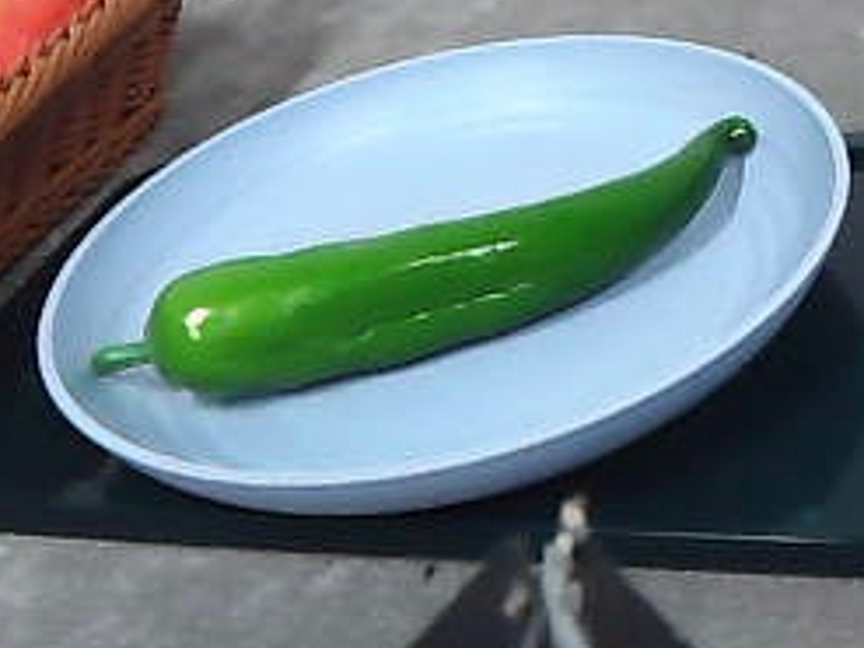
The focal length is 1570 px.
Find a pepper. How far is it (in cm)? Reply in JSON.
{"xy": [351, 306], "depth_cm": 35.8}
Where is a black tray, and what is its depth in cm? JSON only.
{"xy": [841, 457], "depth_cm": 32.0}
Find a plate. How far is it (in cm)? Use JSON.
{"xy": [459, 131], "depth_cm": 46.0}
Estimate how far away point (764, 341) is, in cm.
32.4
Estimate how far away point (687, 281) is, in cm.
37.8
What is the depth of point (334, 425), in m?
0.359
